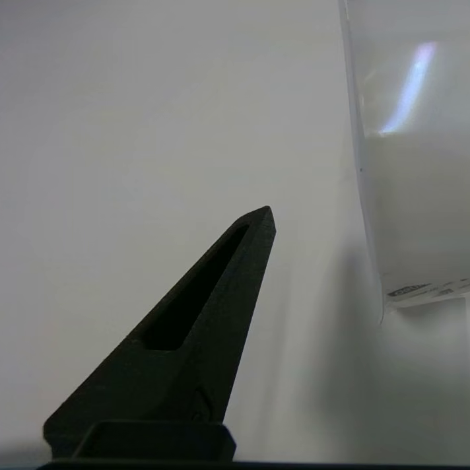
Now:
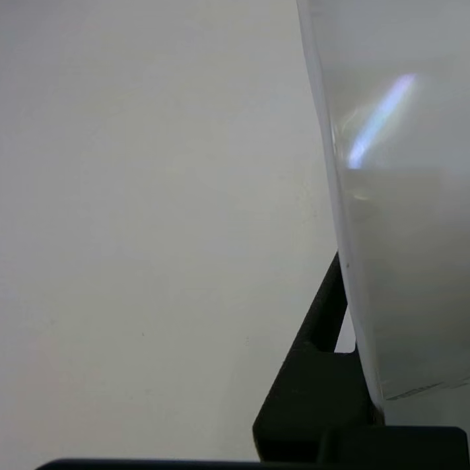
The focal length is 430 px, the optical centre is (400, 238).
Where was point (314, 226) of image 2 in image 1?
[346, 189]
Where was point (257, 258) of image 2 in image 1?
[300, 218]
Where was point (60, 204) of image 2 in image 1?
[124, 182]
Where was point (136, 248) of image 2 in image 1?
[195, 215]
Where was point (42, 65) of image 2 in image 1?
[89, 64]
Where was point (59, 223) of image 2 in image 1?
[126, 198]
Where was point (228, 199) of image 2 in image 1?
[269, 170]
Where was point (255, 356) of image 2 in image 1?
[308, 296]
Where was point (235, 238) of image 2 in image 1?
[279, 203]
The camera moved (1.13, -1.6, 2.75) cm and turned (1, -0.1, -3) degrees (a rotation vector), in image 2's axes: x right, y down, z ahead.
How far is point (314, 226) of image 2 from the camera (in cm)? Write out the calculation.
Same point in image 1: (346, 189)
Lens distortion: small
With the camera's turn undone = (346, 189) rotated by (-1, 0.1, 3) degrees = (349, 194)
Parallax in x = 349 − 314 = 35 px
Pixels from centre = 349 − 400 = -51 px
Depth = (focal length × move right − pixels from centre × move ahead) ÷ parallax = (430 × 1.13 − (-51) × 2.75) ÷ 35 = (485.9 − (-140.25)) ÷ 35 = 626.15 ÷ 35 = 17.9 cm
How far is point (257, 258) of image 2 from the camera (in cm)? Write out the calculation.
Same point in image 1: (300, 218)
Lens distortion: small
With the camera's turn undone = (300, 218) rotated by (-1, 0.1, 3) degrees = (302, 220)
Parallax in x = 302 − 257 = 45 px
Pixels from centre = 302 − 400 = -98 px
Depth = (focal length × move right − pixels from centre × move ahead) ÷ parallax = (430 × 1.13 − (-98) × 2.75) ÷ 45 = (485.9 − (-269.5)) ÷ 45 = 755.4 ÷ 45 = 16.8 cm
